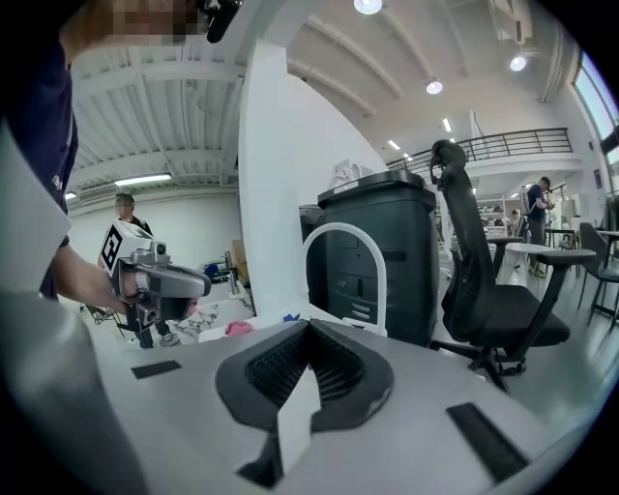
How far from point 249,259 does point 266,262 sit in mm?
122

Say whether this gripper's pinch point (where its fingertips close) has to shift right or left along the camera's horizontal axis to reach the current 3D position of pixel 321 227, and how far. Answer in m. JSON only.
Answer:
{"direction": "right", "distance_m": 0.031}

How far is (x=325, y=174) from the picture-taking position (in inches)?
75.26

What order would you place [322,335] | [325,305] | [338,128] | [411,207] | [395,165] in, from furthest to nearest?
[395,165]
[338,128]
[325,305]
[411,207]
[322,335]

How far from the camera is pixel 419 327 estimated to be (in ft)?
1.64

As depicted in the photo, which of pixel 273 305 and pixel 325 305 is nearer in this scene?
pixel 273 305

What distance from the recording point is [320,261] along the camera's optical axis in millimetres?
1068

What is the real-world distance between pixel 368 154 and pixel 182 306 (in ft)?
11.25

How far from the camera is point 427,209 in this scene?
494 mm

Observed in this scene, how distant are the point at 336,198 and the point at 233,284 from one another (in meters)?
0.86

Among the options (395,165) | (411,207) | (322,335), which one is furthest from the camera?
(395,165)

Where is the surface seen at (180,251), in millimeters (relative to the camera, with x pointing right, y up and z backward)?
(-3066, -54, -2776)

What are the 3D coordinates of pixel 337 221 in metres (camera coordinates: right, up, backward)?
(0.135, 0.142, -0.737)

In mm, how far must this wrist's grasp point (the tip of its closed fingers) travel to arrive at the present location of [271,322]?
541

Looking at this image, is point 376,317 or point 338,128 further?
point 338,128

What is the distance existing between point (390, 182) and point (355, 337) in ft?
1.87

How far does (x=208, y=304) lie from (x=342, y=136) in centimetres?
294.6

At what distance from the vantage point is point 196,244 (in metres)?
3.00

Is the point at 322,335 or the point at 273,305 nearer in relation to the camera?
the point at 322,335

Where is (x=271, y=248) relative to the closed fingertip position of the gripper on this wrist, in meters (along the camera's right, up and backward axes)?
(-0.164, 0.055, -0.517)

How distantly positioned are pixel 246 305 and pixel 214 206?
3513mm

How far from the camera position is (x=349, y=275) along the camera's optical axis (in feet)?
2.31

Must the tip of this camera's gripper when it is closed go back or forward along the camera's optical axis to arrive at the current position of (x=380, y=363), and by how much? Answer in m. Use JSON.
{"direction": "back", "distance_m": 0.059}

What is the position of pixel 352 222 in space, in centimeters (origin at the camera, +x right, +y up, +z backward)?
(19.3, 12.3, -65.6)

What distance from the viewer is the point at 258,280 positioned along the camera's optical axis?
595 mm

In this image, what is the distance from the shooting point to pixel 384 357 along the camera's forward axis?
0.05m

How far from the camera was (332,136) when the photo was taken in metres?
2.01
